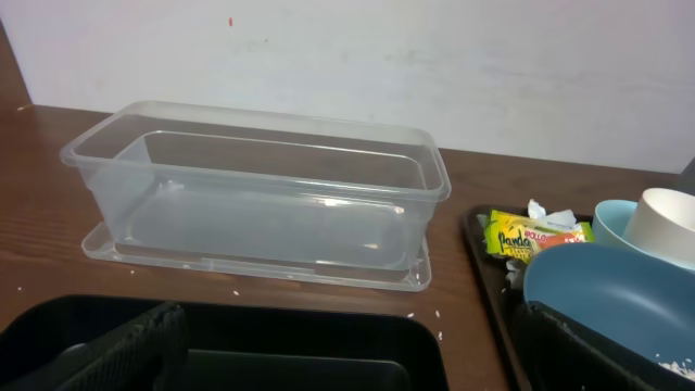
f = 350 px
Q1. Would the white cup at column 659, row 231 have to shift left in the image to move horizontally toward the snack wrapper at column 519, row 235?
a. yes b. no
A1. a.

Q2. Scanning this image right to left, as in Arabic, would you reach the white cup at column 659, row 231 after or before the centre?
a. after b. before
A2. b.

